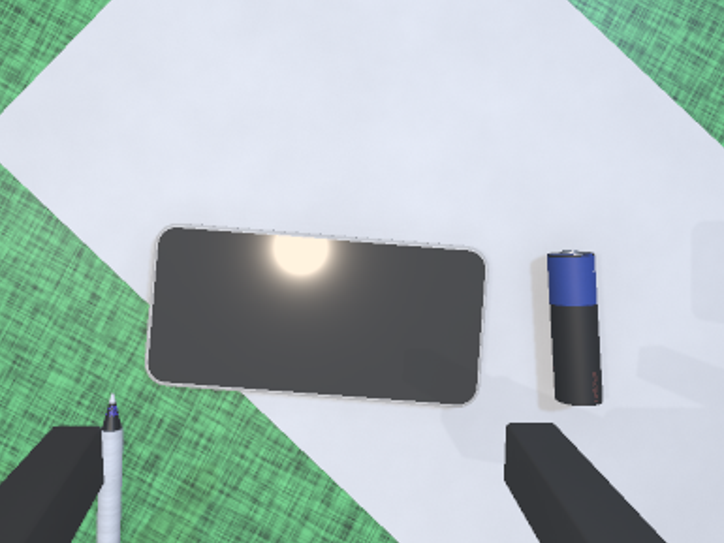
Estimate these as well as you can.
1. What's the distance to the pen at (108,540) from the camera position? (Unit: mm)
295
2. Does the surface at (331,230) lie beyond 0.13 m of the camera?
Yes.
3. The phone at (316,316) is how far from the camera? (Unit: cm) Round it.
30
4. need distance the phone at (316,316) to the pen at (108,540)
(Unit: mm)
144
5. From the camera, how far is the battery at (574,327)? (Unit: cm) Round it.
30
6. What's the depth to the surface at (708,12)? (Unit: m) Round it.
0.32
